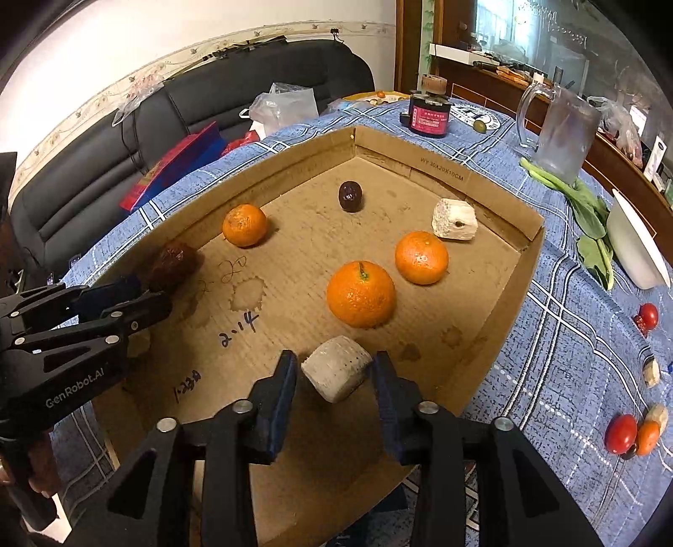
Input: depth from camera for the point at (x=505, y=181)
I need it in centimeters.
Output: 23.5
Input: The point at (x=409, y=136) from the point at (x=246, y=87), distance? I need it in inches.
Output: 34.0
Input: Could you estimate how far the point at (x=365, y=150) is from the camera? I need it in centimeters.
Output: 23.8
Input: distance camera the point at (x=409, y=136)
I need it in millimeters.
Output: 276
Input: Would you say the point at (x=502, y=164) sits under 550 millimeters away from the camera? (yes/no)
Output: yes
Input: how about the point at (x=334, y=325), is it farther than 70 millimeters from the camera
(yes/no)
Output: yes
